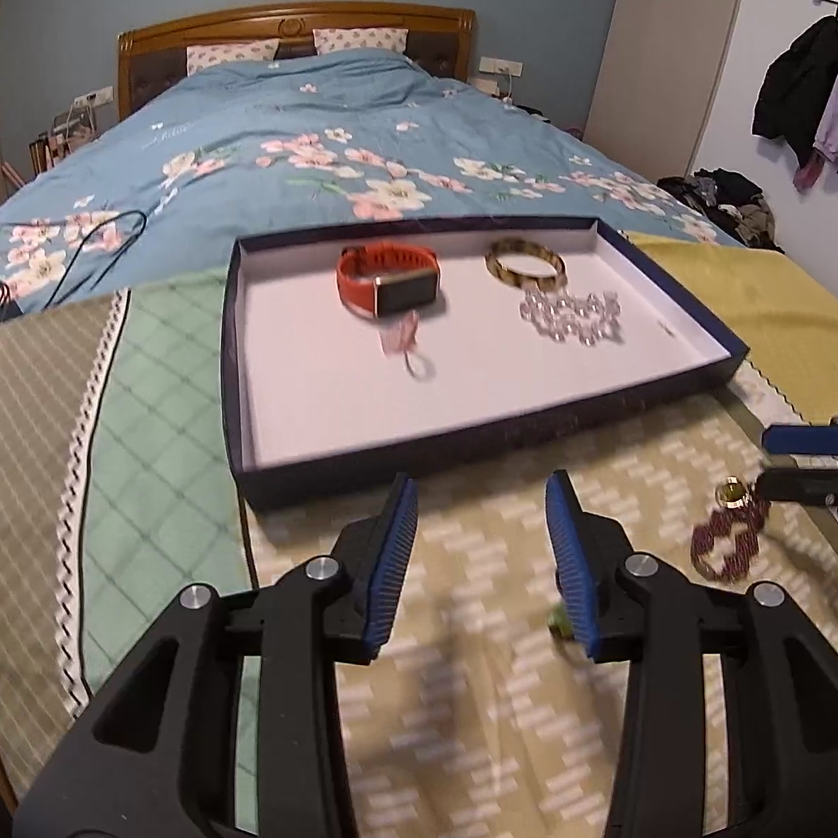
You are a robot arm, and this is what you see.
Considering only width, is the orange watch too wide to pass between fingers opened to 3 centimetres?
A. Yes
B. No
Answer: A. Yes
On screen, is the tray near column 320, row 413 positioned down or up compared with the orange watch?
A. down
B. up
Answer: A. down
